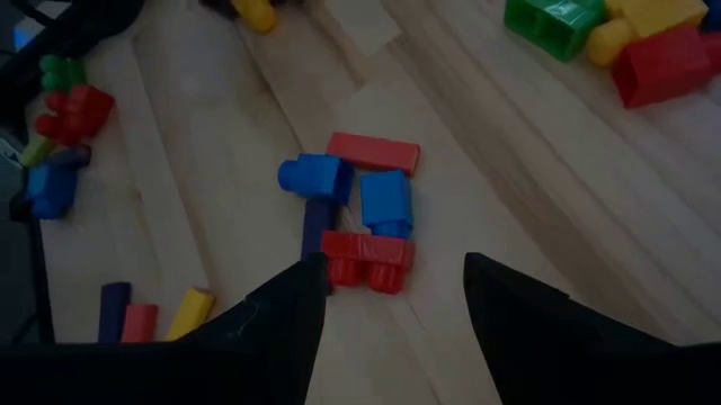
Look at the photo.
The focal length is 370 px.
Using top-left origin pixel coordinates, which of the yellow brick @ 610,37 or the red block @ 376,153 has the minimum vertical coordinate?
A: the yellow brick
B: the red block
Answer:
A
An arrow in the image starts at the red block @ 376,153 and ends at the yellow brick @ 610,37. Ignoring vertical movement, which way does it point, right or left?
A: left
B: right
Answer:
B
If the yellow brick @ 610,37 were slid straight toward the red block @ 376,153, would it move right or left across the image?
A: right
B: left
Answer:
B
